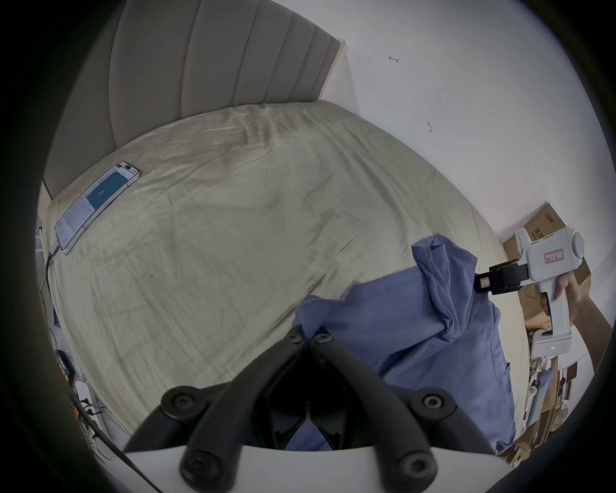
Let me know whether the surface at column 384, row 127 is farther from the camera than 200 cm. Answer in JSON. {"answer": false}
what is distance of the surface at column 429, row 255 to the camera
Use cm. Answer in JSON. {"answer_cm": 24.0}
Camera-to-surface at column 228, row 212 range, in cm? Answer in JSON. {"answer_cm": 18.4}
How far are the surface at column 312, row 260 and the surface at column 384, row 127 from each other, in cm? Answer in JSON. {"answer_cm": 98.0}
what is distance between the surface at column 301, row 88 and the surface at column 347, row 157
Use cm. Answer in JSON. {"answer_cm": 52.9}
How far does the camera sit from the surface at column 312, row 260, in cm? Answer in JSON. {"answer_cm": 18.6}
